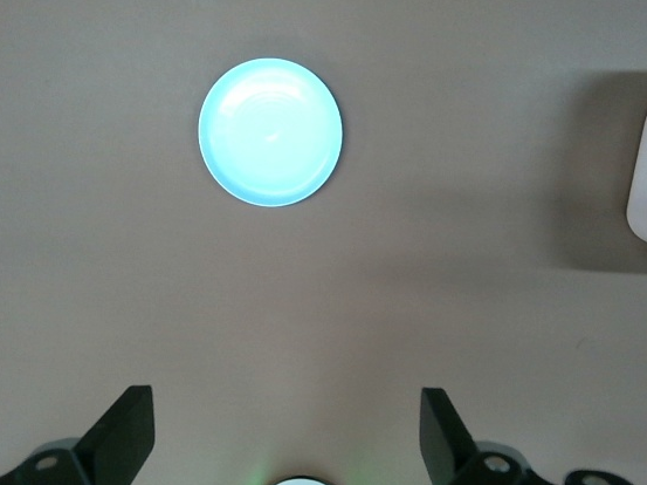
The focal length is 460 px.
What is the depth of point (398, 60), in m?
0.563
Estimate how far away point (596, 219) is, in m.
0.595
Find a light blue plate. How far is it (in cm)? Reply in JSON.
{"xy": [270, 124], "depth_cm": 58.7}
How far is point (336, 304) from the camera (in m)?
0.648
